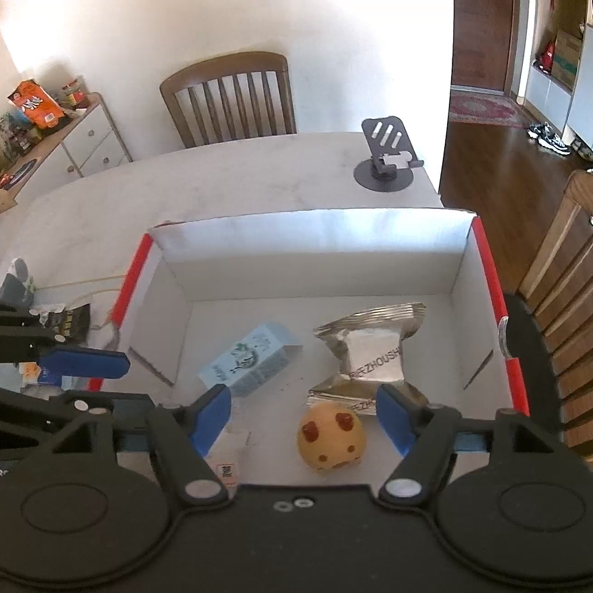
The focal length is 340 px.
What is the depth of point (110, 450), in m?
0.07
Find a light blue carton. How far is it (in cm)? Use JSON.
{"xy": [250, 360], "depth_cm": 27.5}
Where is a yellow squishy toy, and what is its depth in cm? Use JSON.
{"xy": [331, 436], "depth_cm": 19.4}
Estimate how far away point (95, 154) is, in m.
0.98
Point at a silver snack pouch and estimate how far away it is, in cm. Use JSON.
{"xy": [368, 356], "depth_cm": 24.9}
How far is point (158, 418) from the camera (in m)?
0.09
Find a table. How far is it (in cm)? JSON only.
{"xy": [83, 214], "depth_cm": 51.0}
